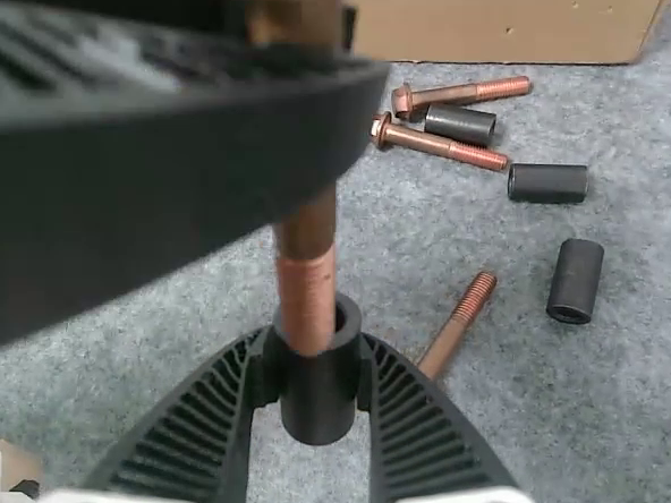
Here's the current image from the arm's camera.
Operator: Is the distance from the camera to the spot at pixel (109, 282) smaller than the distance from the camera to the held sleeve at (313, 405)?
Robot: yes
Operator: At what distance from the camera does the spot at pixel (332, 118) appear? Round it. Tell me briefly.
Robot: About 2 inches from the camera.
Operator: Tell me the distance between the camera and the spot at pixel (552, 44). Round it. Answer in a sentence.
Robot: It's about 11 inches away.
Operator: Estimate the distance from the camera to the spot at pixel (271, 407). Round it. Answer in a sentence.
Robot: That's 9 inches.
Operator: I'd like the distance from the camera to the spot at pixel (609, 453). Round it. Tell me briefly.
Robot: Maybe 8 inches.
Operator: distance between the held sleeve at (313, 405) and the spot at pixel (609, 453)? Round it. Tell me briefly.
Robot: Best guess: 6 inches.
Operator: I wonder if the spot at pixel (656, 389) is further away from the camera than the spot at pixel (572, 210).
Robot: no
